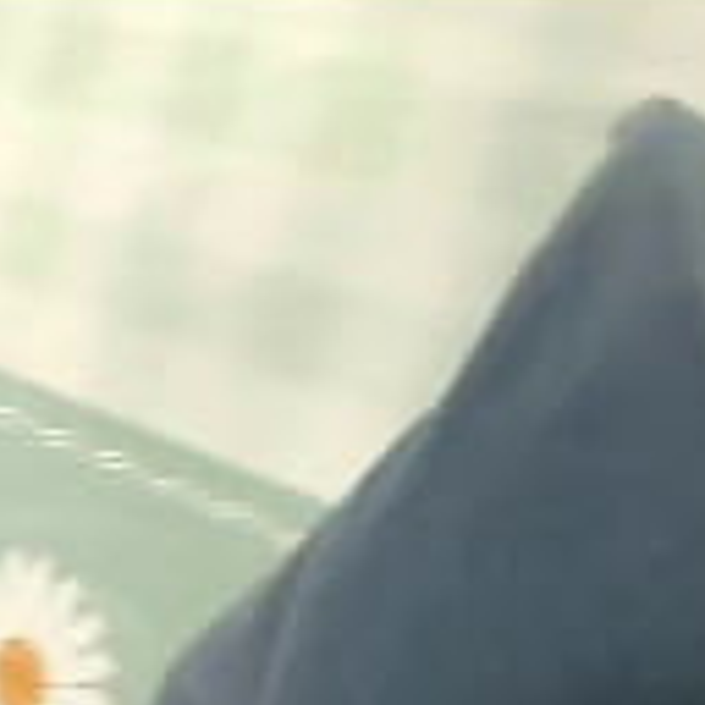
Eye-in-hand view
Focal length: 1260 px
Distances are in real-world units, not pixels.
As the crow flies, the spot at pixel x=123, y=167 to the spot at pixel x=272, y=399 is 126 mm.
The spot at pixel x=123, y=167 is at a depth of 552 mm.
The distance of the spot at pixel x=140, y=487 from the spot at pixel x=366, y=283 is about 141 mm.
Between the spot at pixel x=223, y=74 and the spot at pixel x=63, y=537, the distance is 216 mm.
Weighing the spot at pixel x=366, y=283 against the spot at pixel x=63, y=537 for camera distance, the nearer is the spot at pixel x=366, y=283.
